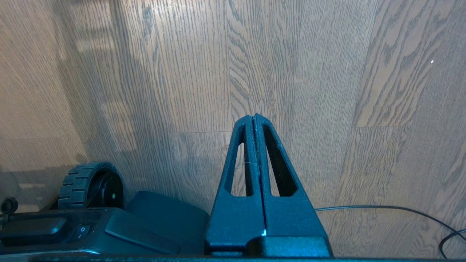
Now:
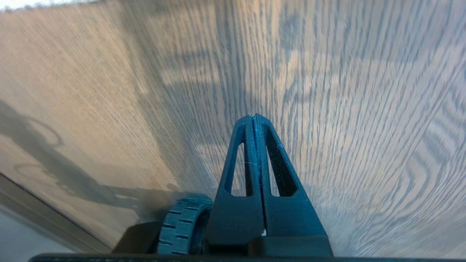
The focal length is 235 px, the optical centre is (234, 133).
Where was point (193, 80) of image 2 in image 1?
[98, 47]
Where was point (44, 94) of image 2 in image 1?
out of view
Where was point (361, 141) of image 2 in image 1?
[201, 86]
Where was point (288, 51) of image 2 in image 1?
[149, 27]
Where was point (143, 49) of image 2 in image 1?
[65, 26]
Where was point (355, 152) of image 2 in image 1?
[200, 95]
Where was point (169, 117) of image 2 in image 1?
[80, 79]
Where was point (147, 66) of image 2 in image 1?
[67, 37]
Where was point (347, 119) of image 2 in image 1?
[189, 70]
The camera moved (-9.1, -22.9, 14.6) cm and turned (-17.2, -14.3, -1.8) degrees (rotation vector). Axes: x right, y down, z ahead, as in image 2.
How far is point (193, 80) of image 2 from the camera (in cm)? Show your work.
Match in image 1: (98, 47)
Lens distortion: small
Corrected for the turn = (98, 47) rotated by (17.2, 14.3, 1.8) degrees = (156, -34)
Shift in y = -34 - 80 = -114 px
Pixels from centre = -34 - 133 = -167 px
Depth = (focal length × move down - pixels from centre × move ahead) / shift = (235 × (-22.9) - (-167) × 14.6) / (-114) = (-5381.5 - (-2438.2)) / (-114) = -2943.3 / (-114) = 25.8 cm
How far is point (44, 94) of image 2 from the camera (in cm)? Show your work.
Match in image 1: out of view, so can't triangulate
Depth by eye ≈ 33.6 cm
